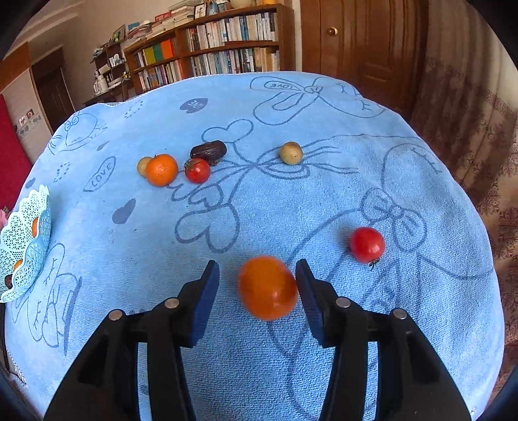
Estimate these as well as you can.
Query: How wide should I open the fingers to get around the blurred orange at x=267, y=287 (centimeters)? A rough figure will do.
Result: Roughly 3 cm
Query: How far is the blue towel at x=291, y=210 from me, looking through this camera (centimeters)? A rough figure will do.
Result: Roughly 18 cm
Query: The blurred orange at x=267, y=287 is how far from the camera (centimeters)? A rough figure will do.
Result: Roughly 10 cm
